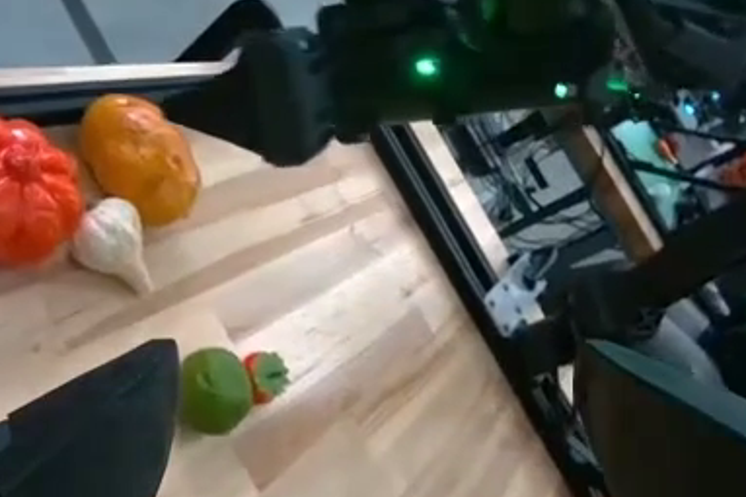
If this photo were mirrored top-to-bottom, would the orange-red pumpkin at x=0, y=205 appear on the left or right of the green ball?
=> left
Which sits closer to the frame's right border: the green ball or the orange-red pumpkin?
=> the green ball
Reading the image line by line, starting at the top like a page of text, which of the green ball or the orange-red pumpkin comes later?
=> the green ball
